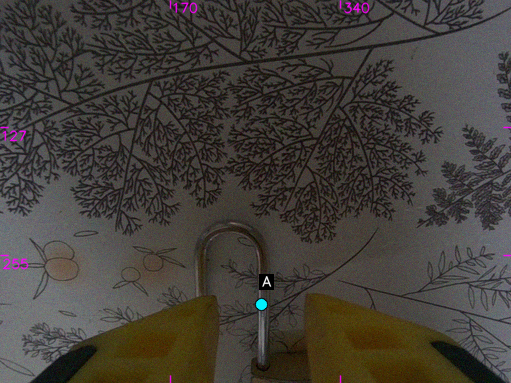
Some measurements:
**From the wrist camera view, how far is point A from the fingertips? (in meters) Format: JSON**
{"value_m": 0.017}

